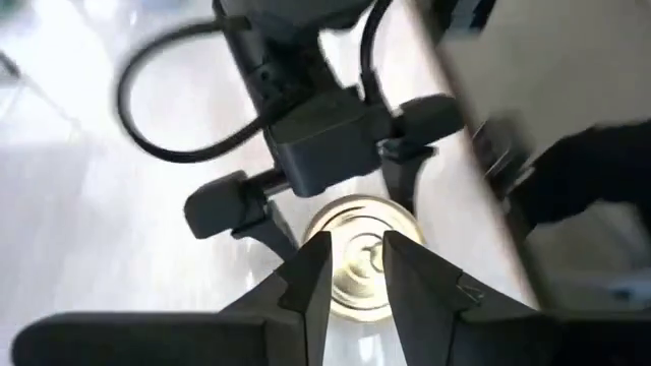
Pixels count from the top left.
Prompt: Next: depth of the spot at (224, 104) minus depth of the spot at (493, 134).
Response: 9.3 cm

